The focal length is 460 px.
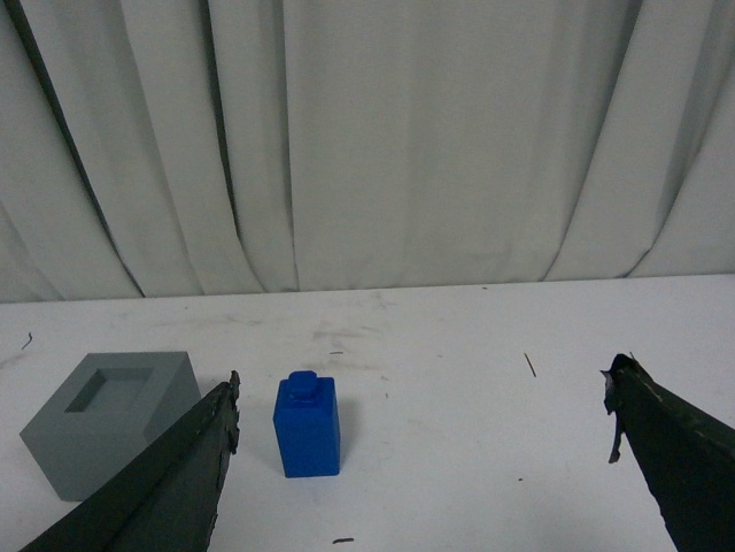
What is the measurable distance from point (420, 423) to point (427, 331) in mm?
147

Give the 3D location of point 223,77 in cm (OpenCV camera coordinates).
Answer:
(-14.4, -20.3, 45.2)

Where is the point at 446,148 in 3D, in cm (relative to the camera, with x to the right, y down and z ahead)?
(8.7, -14.7, 50.8)

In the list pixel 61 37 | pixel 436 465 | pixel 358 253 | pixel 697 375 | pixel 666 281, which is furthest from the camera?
pixel 666 281

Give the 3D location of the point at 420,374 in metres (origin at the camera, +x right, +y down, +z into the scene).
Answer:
(0.057, 0.100, 0.492)

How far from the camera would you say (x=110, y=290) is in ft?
2.055

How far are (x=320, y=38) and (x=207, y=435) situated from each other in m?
0.439

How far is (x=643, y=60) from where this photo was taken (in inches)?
17.80

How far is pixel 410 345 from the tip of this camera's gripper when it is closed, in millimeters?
438

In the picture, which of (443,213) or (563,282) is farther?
(563,282)

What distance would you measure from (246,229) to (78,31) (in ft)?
0.824

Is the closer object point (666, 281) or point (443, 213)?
point (443, 213)

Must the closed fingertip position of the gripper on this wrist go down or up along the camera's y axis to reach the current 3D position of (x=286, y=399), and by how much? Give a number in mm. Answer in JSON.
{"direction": "down", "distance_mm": 69}

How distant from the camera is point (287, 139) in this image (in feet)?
1.642

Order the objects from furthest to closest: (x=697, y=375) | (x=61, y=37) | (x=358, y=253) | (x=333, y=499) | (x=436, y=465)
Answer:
(x=358, y=253) → (x=697, y=375) → (x=61, y=37) → (x=436, y=465) → (x=333, y=499)

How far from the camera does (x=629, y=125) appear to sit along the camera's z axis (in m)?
0.493

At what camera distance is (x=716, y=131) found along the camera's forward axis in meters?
0.500

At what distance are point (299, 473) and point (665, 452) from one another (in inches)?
13.48

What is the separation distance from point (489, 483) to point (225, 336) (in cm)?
34.5

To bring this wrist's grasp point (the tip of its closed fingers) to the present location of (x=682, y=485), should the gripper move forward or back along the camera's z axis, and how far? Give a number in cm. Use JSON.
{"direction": "back", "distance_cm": 2.1}

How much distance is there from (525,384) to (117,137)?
50.5cm

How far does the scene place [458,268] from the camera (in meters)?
0.620

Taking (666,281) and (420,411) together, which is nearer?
(420,411)

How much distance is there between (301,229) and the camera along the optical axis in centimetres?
56.4

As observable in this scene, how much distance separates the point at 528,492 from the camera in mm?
364

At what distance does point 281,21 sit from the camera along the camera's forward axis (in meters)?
0.433

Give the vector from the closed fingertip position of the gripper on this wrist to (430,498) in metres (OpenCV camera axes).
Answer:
(0.042, 0.150, 0.262)
